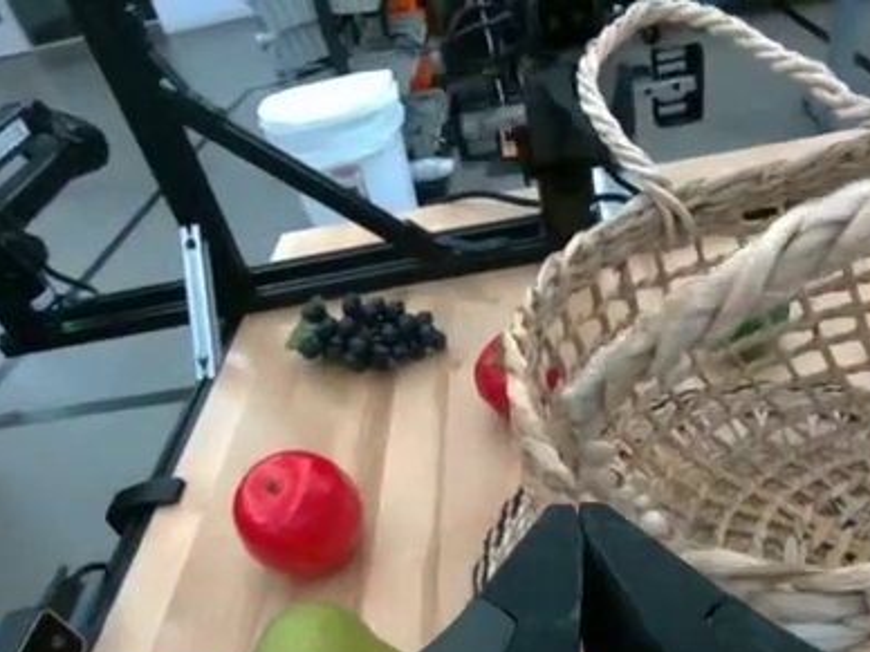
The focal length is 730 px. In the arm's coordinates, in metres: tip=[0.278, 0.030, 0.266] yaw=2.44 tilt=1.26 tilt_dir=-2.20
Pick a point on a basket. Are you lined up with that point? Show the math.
Basket: pixel (857, 449)
Spot straight below the gripper: below the picture
Offset right in the picture: about 0.164 m
Offset up in the picture: about 0.269 m
Picture right, in the arm's axes = (cos(yaw), sin(yaw)) = (cos(2.44), sin(2.44)) = (-0.764, 0.645)
Picture up, in the arm's axes = (-sin(yaw), cos(yaw)) = (-0.645, -0.764)
Move = offset right * picture right + offset up * picture up = 0.164 * (-0.764, 0.645) + 0.269 * (-0.645, -0.764) = (-0.299, -0.100) m
New position = tip + move = (0.278, 0.030) + (-0.299, -0.100) = (-0.021, -0.070) m
Length of the move = sqrt((-0.299)^2 + (-0.100)^2) = 0.315 m
Lined up (within 0.02 m)? 0.315 >= 0.02, so no
